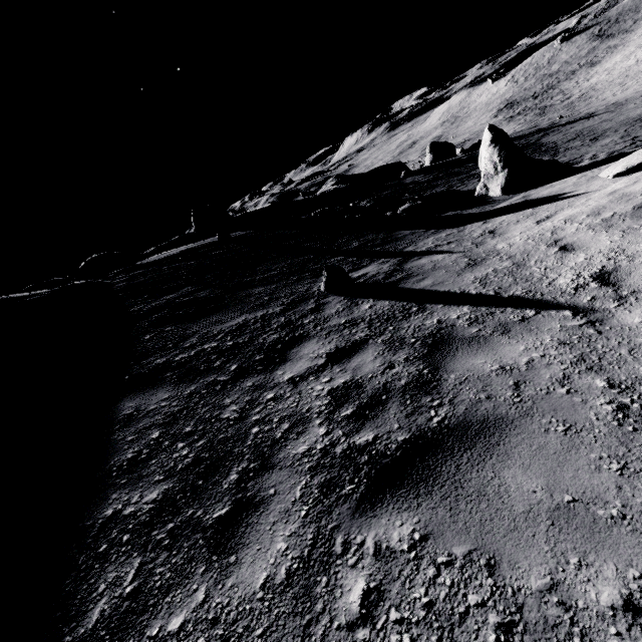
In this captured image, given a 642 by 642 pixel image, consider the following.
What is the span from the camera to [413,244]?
903cm

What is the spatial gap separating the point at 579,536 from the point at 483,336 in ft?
7.42

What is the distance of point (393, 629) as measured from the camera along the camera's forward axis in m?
1.56

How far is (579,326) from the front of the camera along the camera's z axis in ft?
11.0

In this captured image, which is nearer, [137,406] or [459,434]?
[459,434]

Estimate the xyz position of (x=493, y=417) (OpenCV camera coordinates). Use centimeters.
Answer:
(138, 78, 257)

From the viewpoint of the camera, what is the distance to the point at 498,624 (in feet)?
4.84

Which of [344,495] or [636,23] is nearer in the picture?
[344,495]

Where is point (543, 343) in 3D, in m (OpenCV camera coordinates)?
(2.26, 0.23, 3.26)

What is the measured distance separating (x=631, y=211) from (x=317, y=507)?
6.51m

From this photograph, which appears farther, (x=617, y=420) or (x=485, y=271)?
(x=485, y=271)

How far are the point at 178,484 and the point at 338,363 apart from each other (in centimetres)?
209

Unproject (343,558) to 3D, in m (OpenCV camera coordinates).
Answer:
(0.13, 1.42, 1.92)

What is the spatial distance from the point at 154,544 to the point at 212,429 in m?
1.16

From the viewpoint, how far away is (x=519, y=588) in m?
1.57

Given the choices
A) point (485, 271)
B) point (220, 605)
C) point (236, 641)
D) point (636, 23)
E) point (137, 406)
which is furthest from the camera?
point (636, 23)

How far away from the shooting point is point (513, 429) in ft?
7.93

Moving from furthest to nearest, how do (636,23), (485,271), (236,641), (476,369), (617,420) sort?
(636,23) > (485,271) > (476,369) > (617,420) > (236,641)

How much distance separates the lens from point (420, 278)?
6.03 meters

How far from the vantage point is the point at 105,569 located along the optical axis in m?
2.23

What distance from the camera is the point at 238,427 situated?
11.0ft

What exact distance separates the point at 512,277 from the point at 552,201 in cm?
491

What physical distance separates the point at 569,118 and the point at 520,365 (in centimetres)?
4448
